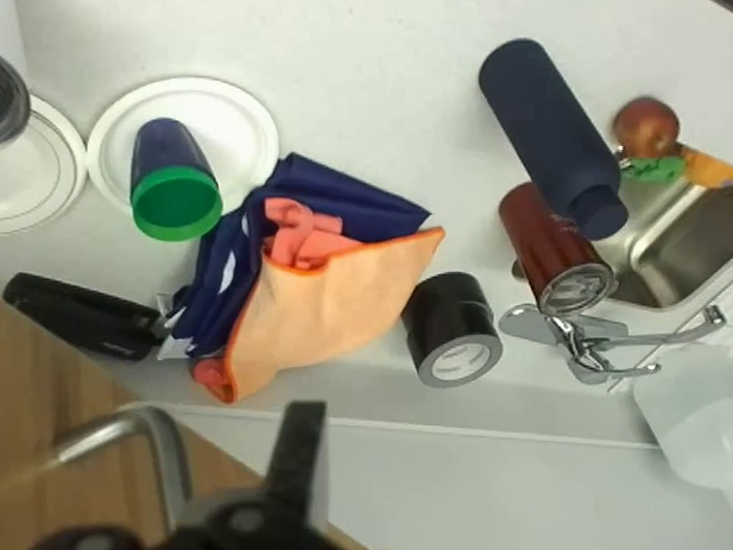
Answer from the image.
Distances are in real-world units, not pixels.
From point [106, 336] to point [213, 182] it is 29.3 cm.
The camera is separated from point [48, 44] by 71.3 cm.
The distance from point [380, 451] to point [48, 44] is 62.5 cm.
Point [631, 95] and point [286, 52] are 38.4 cm apart.
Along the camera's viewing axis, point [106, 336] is 95.1 cm out.
